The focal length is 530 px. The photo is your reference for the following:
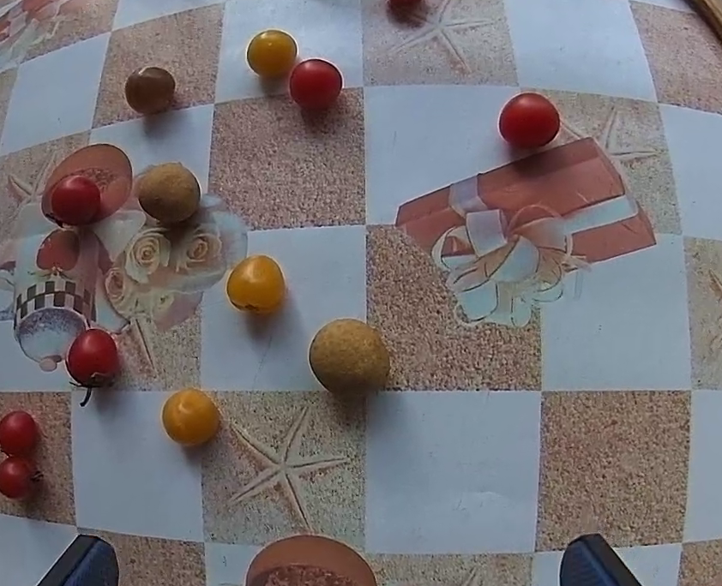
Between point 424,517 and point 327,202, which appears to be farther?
point 327,202

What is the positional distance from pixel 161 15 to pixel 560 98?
0.648ft

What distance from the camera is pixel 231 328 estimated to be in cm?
20.3

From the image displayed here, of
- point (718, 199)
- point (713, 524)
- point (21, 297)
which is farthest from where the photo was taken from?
point (21, 297)

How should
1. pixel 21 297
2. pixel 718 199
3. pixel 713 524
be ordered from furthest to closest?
pixel 21 297
pixel 718 199
pixel 713 524

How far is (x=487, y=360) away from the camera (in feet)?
0.629

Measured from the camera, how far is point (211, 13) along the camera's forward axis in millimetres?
232

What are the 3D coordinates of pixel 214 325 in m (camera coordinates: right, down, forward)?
(-0.058, 0.012, 0.204)

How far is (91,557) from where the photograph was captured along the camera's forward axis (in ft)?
0.280

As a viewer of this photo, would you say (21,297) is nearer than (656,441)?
No

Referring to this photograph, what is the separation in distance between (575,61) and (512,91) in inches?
1.47

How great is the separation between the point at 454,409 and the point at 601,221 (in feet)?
0.316

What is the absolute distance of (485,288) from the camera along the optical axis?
196 mm

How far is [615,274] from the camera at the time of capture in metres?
0.192

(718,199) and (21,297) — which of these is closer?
(718,199)

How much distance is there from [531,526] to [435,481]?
4.2 centimetres

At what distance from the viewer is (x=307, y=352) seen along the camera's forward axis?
0.652ft

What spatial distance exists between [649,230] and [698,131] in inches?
2.44

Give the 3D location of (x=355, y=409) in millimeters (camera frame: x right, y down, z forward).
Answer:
(-2, 43, 193)

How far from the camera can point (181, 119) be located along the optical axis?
223mm

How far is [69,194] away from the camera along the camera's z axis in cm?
20.4

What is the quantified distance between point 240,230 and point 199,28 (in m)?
0.115

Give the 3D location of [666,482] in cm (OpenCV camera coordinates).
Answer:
(12.4, 7.0, 17.5)
